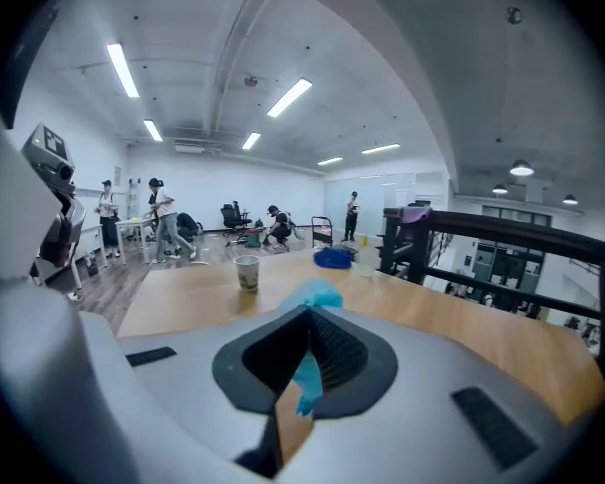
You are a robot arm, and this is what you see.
Q: Tell me how far into the scene pixel [352, 139] sits, measured from the camera. (in meters) Answer in JSON.
A: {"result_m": 4.74}
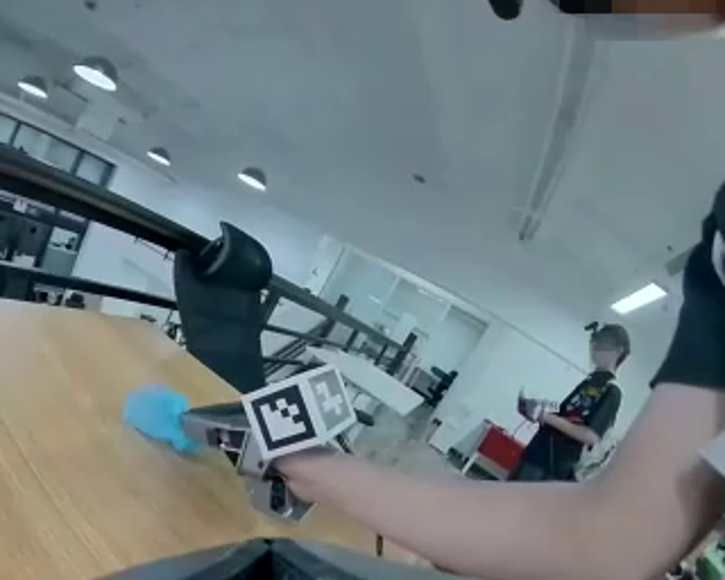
Q: Tell me how far into the scene pixel [7, 476] sits, measured from the camera. (in meters) Answer in JSON.
A: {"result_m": 0.16}
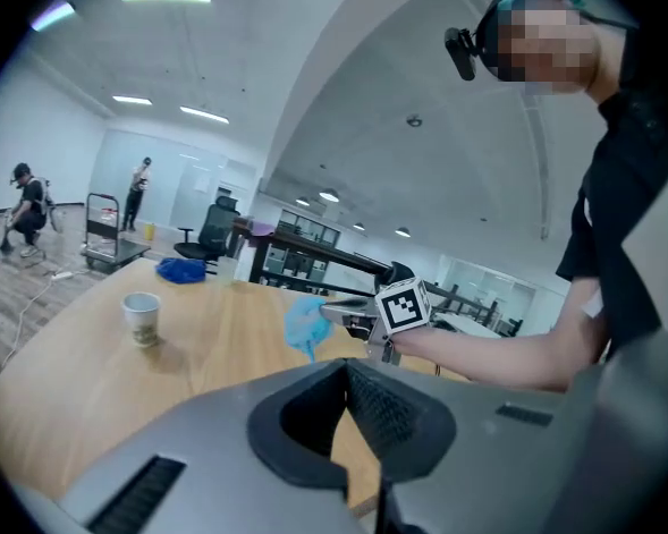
Q: Tell me how far into the scene pixel [237, 170] sits, measured from the camera. (in meters) Answer in JSON.
A: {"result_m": 4.43}
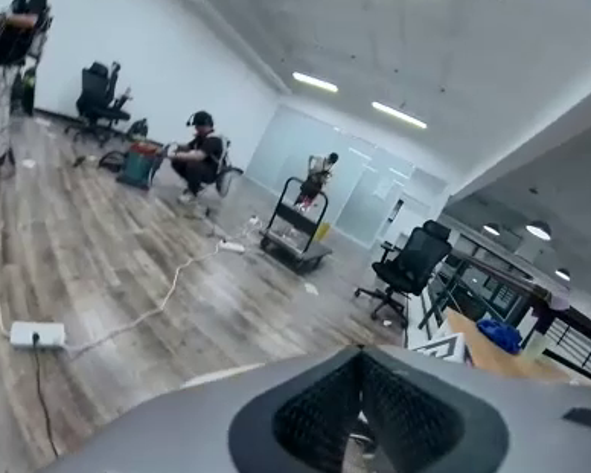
Q: Tell me how far into the scene pixel [538, 55] sits, measured from the camera. (in meters) Answer in JSON.
A: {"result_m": 1.32}
